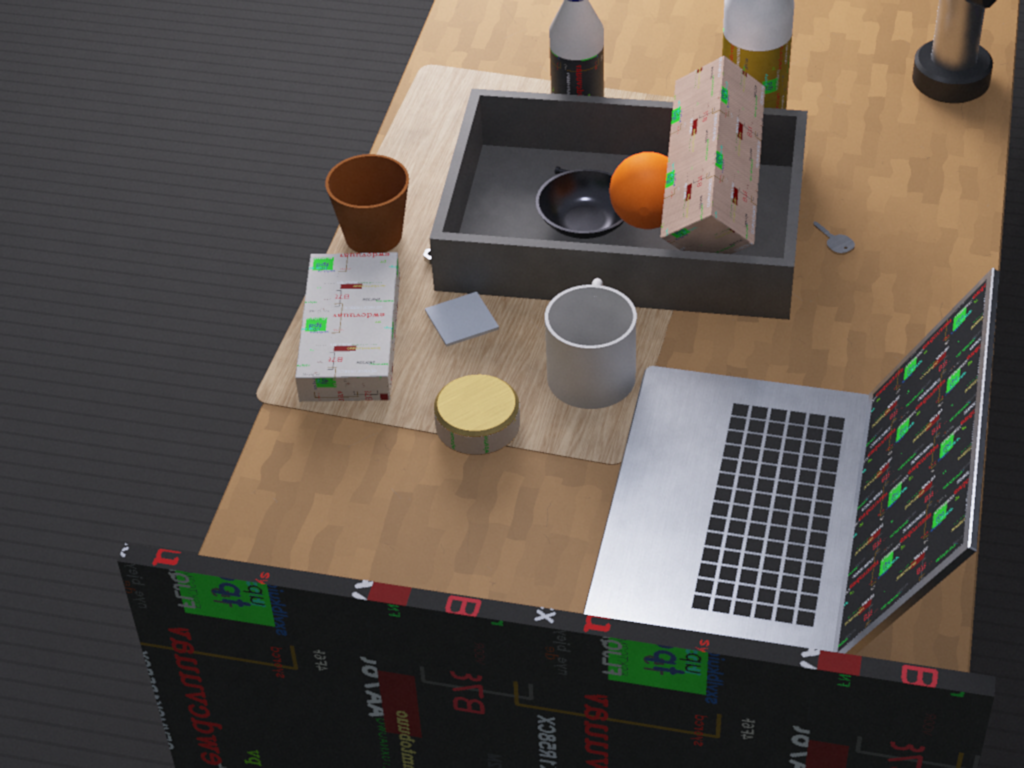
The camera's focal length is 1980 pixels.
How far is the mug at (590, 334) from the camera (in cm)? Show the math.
Real size ≈ 12.5 cm
Edge pixels: (590, 285), (590, 408)
Size in the image = 408 - 285 = 123 px
Depth = focal length * real size / size in the image = 1980 * 12.5 / 123 = 201.2 cm
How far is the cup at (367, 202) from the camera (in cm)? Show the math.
Real size ≈ 10.9 cm
Edge pixels: (367, 154), (367, 252)
Size in the image = 252 - 154 = 98 px
Depth = focal length * real size / size in the image = 1980 * 10.9 / 98 = 220.2 cm
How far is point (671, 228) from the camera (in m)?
2.04
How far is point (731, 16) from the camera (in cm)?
215.0
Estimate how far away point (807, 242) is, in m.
2.17
